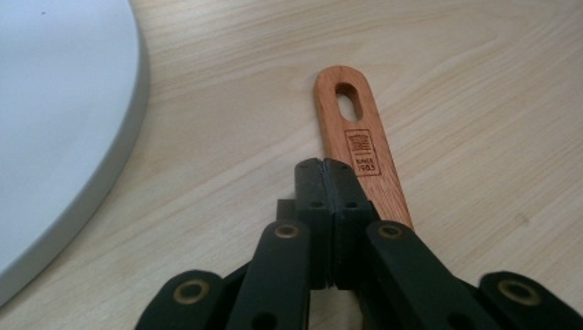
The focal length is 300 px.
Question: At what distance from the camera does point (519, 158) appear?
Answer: 139 mm.

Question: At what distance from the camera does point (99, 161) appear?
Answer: 97 mm.

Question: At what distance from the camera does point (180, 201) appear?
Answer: 107 mm.

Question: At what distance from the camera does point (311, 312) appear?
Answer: 97 mm.

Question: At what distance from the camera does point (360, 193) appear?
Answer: 80 mm.

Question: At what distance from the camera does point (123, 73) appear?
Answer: 112 mm.

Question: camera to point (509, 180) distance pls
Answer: 133 mm.

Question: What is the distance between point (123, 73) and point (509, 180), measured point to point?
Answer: 168 mm.

